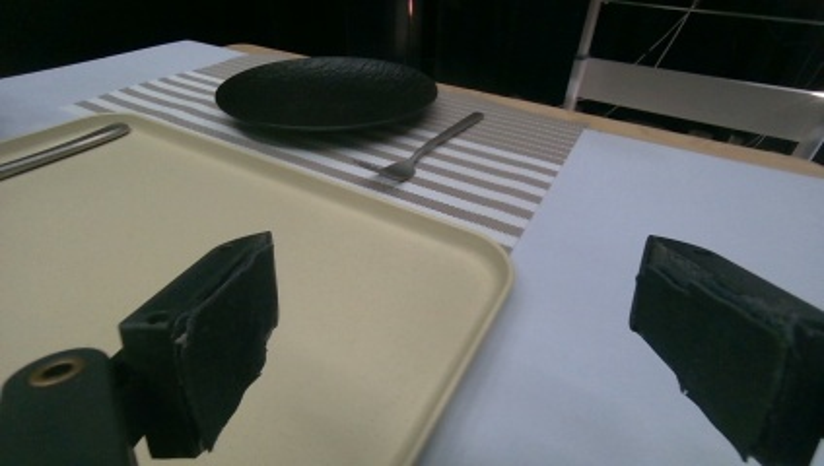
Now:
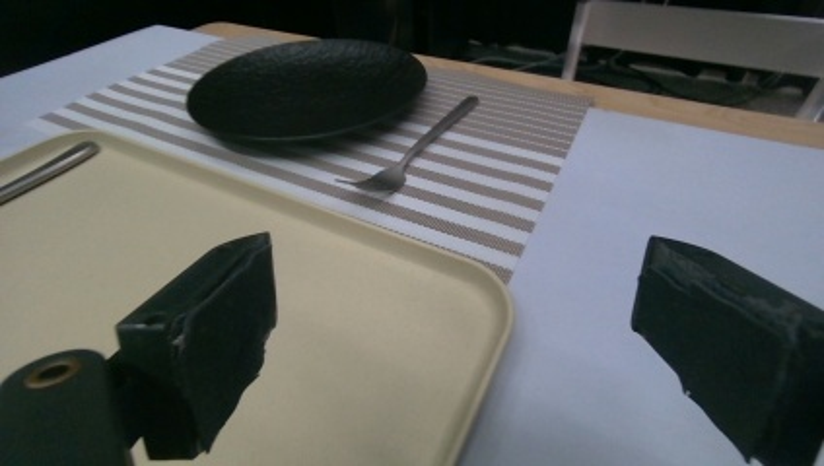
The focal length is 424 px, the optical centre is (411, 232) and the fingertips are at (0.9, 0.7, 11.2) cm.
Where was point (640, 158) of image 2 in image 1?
[631, 170]
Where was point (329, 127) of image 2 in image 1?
[347, 122]
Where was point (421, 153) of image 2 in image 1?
[429, 153]
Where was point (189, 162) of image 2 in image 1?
[218, 143]
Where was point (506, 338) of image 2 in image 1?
[501, 302]
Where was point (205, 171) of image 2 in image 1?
[231, 152]
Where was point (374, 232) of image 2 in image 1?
[388, 206]
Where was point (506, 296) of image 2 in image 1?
[507, 262]
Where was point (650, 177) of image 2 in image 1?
[640, 185]
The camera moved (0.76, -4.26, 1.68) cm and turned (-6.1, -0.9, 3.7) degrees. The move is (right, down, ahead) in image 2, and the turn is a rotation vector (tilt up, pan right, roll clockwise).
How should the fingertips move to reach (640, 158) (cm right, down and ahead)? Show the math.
Match in image 1: (631, 170)
Lens distortion: small
With the camera's turn undone = (631, 170) rotated by (6.1, 0.9, -3.7) degrees = (639, 107)
Shift in y = 107 - 158 = -51 px
Pixels from centre = 107 - 232 = -125 px
Depth = (focal length * move down - pixels from centre * move ahead) / shift = (424 * (-4.26) - (-125) * 1.68) / (-51) = (-1806.24 - (-210)) / (-51) = -1596.24 / (-51) = 31.3 cm
Right of the camera = (x - centre x) * depth / focal length = (640 - 411) * 31.3 / 424 = 16.9 cm
Down from the camera = (y - centre y) * depth / focal length = (158 - 232) * 31.3 / 424 = -5.5 cm
From the fingertips = (right, down, depth) - fingertips = (16.9, -5.5, 31.3) - (0.9, 0.7, 11.2) = (16.0, -6.2, 20.1) cm
Is that point where the fingertips would close? no
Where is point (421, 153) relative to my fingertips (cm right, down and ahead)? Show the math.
Match in image 1: (429, 153)
Lens distortion: small
With the camera's turn undone = (429, 153) rotated by (6.1, 0.9, -3.7) degrees = (429, 104)
Shift in y = 104 - 153 = -49 px
Pixels from centre = 104 - 232 = -128 px
Depth = (focal length * move down - pixels from centre * move ahead) / shift = (424 * (-4.26) - (-128) * 1.68) / (-49) = (-1806.24 - (-215.04)) / (-49) = -1591.2 / (-49) = 32.5 cm
Right of the camera = (x - centre x) * depth / focal length = (421 - 411) * 32.5 / 424 = 0.8 cm
Down from the camera = (y - centre y) * depth / focal length = (153 - 232) * 32.5 / 424 = -6.1 cm
From the fingertips = (right, down, depth) - fingertips = (0.8, -6.1, 32.5) - (0.9, 0.7, 11.2) = (-0.1, -6.8, 21.3) cm
Is that point where the fingertips would close? no
